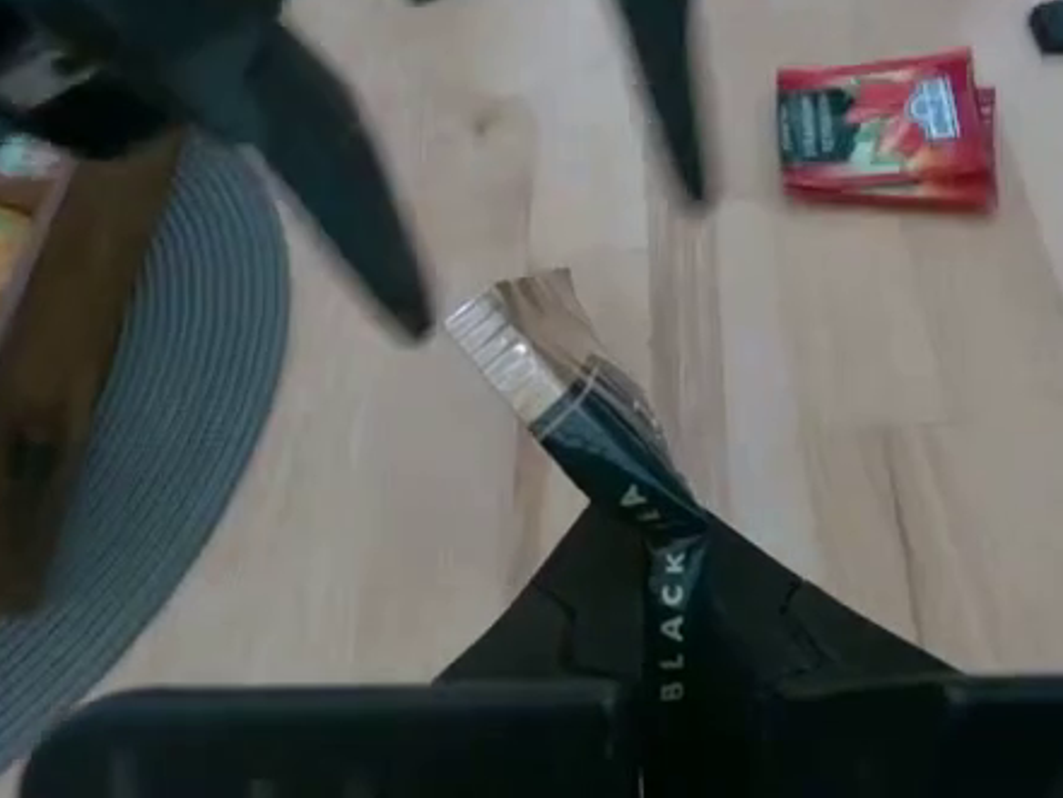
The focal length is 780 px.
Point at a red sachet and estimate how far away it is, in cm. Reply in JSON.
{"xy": [888, 128], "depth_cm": 29.7}
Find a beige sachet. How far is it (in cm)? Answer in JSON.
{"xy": [589, 423], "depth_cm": 8.1}
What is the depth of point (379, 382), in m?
0.287
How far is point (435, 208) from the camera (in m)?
0.328
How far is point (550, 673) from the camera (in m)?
0.058
